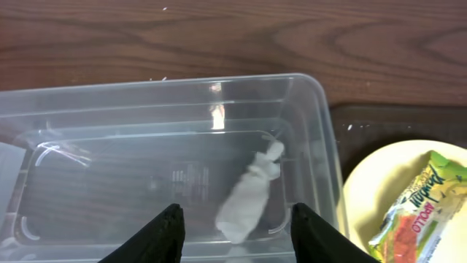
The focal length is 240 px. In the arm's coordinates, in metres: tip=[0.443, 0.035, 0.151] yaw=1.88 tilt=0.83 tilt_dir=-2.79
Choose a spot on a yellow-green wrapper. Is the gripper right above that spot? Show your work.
Yellow-green wrapper: pixel (422, 208)
Where the gripper would land: (240, 221)
Error right in the picture: about 0.176 m
Error up in the picture: about 0.012 m
Picture right, in the arm's axes = (cos(yaw), sin(yaw)) = (cos(1.88), sin(1.88)) = (-0.304, 0.953)
Picture up, in the arm's axes = (-sin(yaw), cos(yaw)) = (-0.953, -0.304)
Move = error right * picture right + error up * picture up = 0.176 * (-0.304, 0.953) + 0.012 * (-0.953, -0.304) = (-0.065, 0.164) m
New position = tip + move = (0.443, 0.035) + (-0.065, 0.164) = (0.378, 0.199) m
Length of the move = sqrt((-0.065)^2 + 0.164^2) = 0.176 m
Lined up (within 0.02 m)? 0.176 >= 0.02, so no
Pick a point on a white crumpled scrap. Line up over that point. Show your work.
White crumpled scrap: pixel (250, 199)
Where the gripper would land: (240, 221)
Error right in the picture: about 0.011 m
Error up in the picture: about 0.021 m
Picture right, in the arm's axes = (cos(yaw), sin(yaw)) = (cos(1.88), sin(1.88)) = (-0.304, 0.953)
Picture up, in the arm's axes = (-sin(yaw), cos(yaw)) = (-0.953, -0.304)
Move = error right * picture right + error up * picture up = 0.011 * (-0.304, 0.953) + 0.021 * (-0.953, -0.304) = (-0.023, 0.004) m
New position = tip + move = (0.443, 0.035) + (-0.023, 0.004) = (0.420, 0.039) m
Length of the move = sqrt((-0.023)^2 + 0.004^2) = 0.023 m
Lined up already (within 0.02 m)? 0.023 >= 0.02, so no
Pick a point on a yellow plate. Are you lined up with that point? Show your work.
Yellow plate: pixel (365, 197)
Where the gripper would land: (240, 221)
Error right in the picture: about 0.125 m
Error up in the picture: about 0.022 m
Picture right, in the arm's axes = (cos(yaw), sin(yaw)) = (cos(1.88), sin(1.88)) = (-0.304, 0.953)
Picture up, in the arm's axes = (-sin(yaw), cos(yaw)) = (-0.953, -0.304)
Move = error right * picture right + error up * picture up = 0.125 * (-0.304, 0.953) + 0.022 * (-0.953, -0.304) = (-0.059, 0.112) m
New position = tip + move = (0.443, 0.035) + (-0.059, 0.112) = (0.384, 0.147) m
Length of the move = sqrt((-0.059)^2 + 0.112^2) = 0.127 m
Lined up (within 0.02 m)? 0.127 >= 0.02, so no
